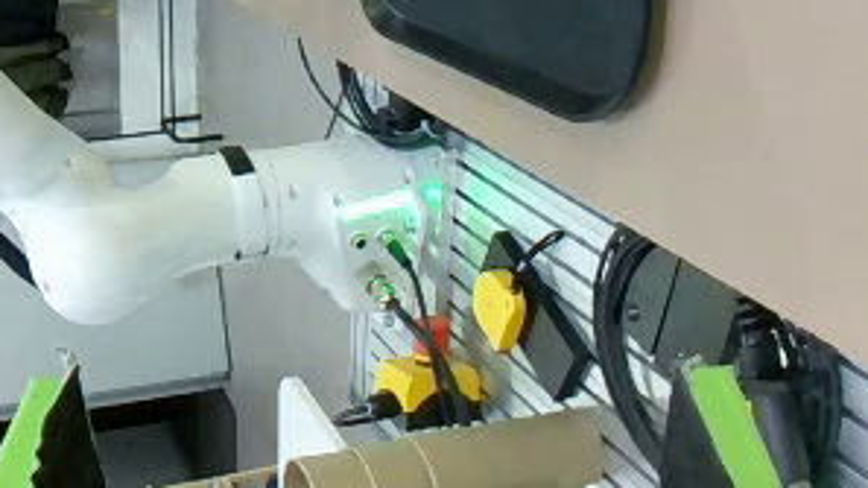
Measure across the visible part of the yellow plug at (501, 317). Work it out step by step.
Physical size ≈ 7.0 cm
Opposite edges: (501, 270), (501, 352)
Size in the image = 352 - 270 = 82 px
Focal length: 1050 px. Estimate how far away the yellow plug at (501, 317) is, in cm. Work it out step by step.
Distance = focal length * physical size / size in the image = 1050 * 7.0 / 82 = 89.6 cm
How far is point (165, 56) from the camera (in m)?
4.397
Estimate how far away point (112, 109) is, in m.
4.385
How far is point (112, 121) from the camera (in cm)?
439.7
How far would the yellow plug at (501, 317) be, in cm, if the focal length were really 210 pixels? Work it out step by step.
Distance = focal length * physical size / size in the image = 210 * 7.0 / 82 = 17.9 cm
